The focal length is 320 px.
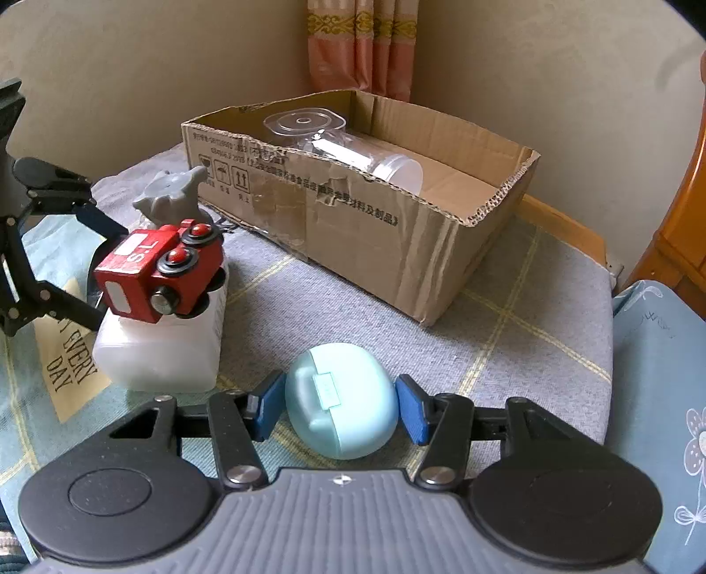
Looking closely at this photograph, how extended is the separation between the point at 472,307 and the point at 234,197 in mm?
199

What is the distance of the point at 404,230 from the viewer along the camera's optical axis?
0.536 feet

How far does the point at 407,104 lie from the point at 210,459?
40.9 centimetres

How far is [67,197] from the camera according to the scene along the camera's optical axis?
18.6 centimetres

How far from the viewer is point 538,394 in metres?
0.170

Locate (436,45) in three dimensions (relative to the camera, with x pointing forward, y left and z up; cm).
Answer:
(69.4, -27.0, 73.0)

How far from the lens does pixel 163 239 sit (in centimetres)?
13.4

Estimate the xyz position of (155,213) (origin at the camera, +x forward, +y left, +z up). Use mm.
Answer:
(161, 106, 51)

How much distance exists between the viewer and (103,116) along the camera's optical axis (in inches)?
16.40

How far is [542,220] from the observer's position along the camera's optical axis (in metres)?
0.322

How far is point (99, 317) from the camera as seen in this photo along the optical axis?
172mm

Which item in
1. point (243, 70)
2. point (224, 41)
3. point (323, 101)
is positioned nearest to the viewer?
point (323, 101)

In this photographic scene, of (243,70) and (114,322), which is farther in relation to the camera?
(243,70)

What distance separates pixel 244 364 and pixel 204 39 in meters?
0.670

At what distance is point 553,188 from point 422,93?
47.3 centimetres

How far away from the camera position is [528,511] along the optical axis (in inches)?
1.57

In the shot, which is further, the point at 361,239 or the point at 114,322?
the point at 361,239

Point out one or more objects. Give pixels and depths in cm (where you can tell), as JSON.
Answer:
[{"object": "blue pillow", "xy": [661, 353]}, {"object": "box", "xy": [397, 239], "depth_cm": 17.0}, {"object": "light blue oval case", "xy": [342, 400], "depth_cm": 12.5}, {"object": "toy train", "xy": [162, 272], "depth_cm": 11.8}, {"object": "checked bedspread", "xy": [507, 317], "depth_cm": 21.3}]
